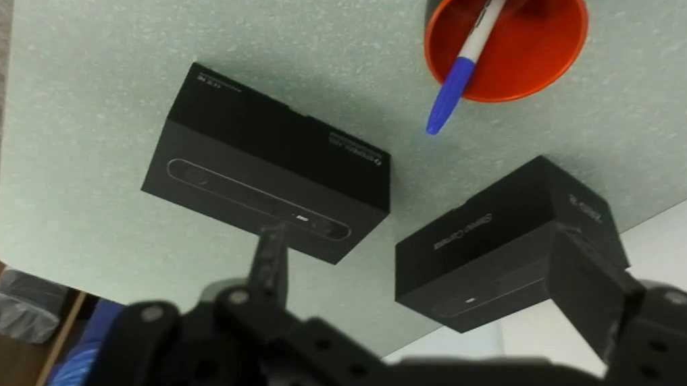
Between the pen located at (471, 53) and pixel (634, 32), the one lying at greater depth is pixel (634, 32).
In camera coordinates, the mug located at (540, 51) has a depth of 31.8 cm.
Of pixel (101, 90) and pixel (296, 379), the one nearer the lens is pixel (296, 379).
Of pixel (71, 191) and pixel (304, 6), the one sitting further away is pixel (71, 191).
The camera depth at pixel (103, 31) is 40.4 cm.
The distance between the lens and pixel (11, 349) is 192.1 cm.
The real-world distance between the pen located at (471, 53) and pixel (103, 31) is approximately 30.0 cm.
